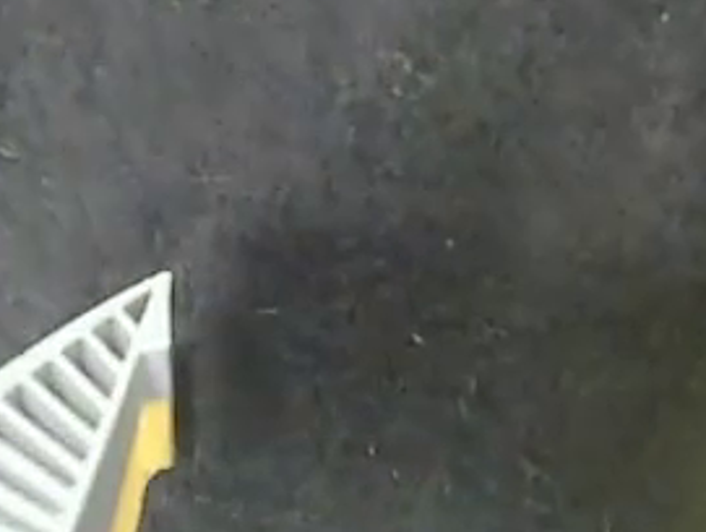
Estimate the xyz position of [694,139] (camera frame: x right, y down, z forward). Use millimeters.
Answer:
(35, -13, 124)

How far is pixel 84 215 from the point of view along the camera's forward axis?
0.125m

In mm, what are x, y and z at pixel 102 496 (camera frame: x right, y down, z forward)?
(-21, 19, 101)

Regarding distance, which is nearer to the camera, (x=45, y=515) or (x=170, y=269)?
(x=45, y=515)

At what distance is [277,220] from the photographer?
0.412 feet

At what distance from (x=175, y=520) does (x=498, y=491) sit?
0.116ft

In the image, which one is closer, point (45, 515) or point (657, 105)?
point (45, 515)

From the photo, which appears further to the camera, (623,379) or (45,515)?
(623,379)

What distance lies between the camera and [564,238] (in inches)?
4.96

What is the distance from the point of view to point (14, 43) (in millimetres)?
121

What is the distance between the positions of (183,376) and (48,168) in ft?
0.087

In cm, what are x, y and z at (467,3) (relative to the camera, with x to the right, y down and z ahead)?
(1.2, -2.7, 12.0)

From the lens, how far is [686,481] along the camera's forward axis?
0.132 m

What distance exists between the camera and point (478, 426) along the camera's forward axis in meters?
0.131

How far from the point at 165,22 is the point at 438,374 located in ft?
0.155

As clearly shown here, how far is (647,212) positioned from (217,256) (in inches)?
1.77

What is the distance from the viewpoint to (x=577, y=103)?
0.403ft

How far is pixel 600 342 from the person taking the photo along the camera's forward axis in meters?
0.128

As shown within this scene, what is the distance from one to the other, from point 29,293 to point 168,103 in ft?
0.085

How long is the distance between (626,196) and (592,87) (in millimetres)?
12

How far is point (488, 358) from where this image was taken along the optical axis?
0.423 feet
